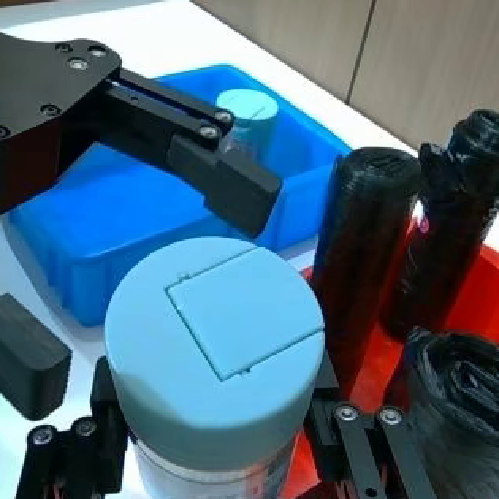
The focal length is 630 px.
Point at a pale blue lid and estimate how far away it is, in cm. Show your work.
Position in the image: (213, 320)
Endpoints: (213, 238), (213, 469)
Size in pixels = 469 − 238 = 231 px
Real size ≈ 4.8 cm
Distance from the camera = focal length × real size / size in pixels = 630 × 4.8 / 231 = 13.1 cm
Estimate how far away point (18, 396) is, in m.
0.112
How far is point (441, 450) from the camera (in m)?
0.192
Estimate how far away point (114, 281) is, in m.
0.382
